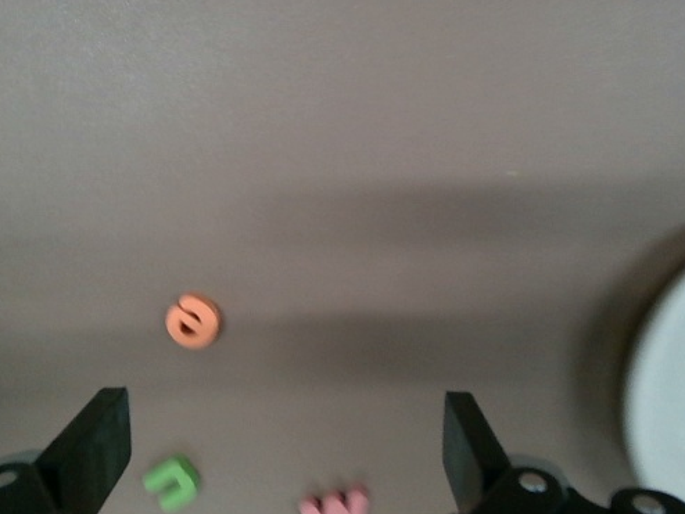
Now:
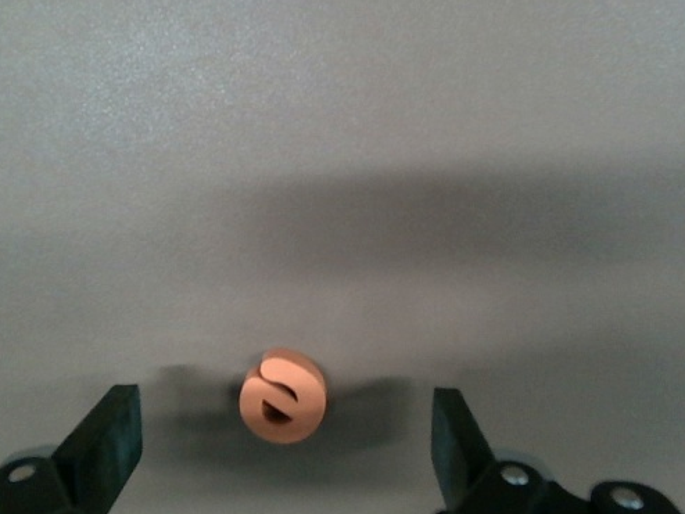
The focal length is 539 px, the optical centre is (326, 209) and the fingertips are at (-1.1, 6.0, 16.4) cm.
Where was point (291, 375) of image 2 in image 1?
[197, 307]
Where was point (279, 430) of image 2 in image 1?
[188, 338]
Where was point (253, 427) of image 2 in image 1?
[173, 335]
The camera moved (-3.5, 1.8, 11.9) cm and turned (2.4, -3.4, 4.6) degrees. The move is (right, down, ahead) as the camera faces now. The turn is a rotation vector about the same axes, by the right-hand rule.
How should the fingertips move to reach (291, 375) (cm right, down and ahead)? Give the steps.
In image 1: (197, 307)
Lens distortion: small
With the camera's turn undone = (197, 307) rotated by (-2.4, 3.4, -4.6) degrees = (238, 338)
Parallax in x = 238 - 291 = -53 px
Pixels from centre = 238 - 326 = -88 px
Depth = (focal length * move right - pixels from centre * move ahead) / parallax = (539 * (-3.5) - (-88) * 11.9) / (-53) = (-1886.5 - (-1047.2)) / (-53) = -839.3 / (-53) = 15.8 cm
Right of the camera = (x - centre x) * depth / focal length = (291 - 326) * 15.8 / 539 = -1.0 cm
Down from the camera = (y - centre y) * depth / focal length = (375 - 209) * 15.8 / 539 = 4.9 cm
Offset = (right, down, depth) - fingertips = (-1.0, 4.9, 15.8) - (-1.1, 6.0, 16.4) = (0.1, -1.1, -0.6) cm
Would the fingertips close on that exact spot? maybe
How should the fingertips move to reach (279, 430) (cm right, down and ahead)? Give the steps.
In image 1: (188, 338)
Lens distortion: small
With the camera's turn undone = (188, 338) rotated by (-2.4, 3.4, -4.6) degrees = (232, 370)
Parallax in y = 370 - 430 = -60 px
Pixels from centre = 370 - 209 = 161 px
Depth = (focal length * move down - pixels from centre * move ahead) / parallax = (539 * 1.8 - 161 * 11.9) / (-60) = (970.2 - 1915.9) / (-60) = -945.7 / (-60) = 15.8 cm
Right of the camera = (x - centre x) * depth / focal length = (279 - 326) * 15.8 / 539 = -1.4 cm
Down from the camera = (y - centre y) * depth / focal length = (430 - 209) * 15.8 / 539 = 6.5 cm
Offset = (right, down, depth) - fingertips = (-1.4, 6.5, 15.8) - (-1.1, 6.0, 16.4) = (-0.3, 0.5, -0.6) cm
Would the fingertips close on that exact spot? yes
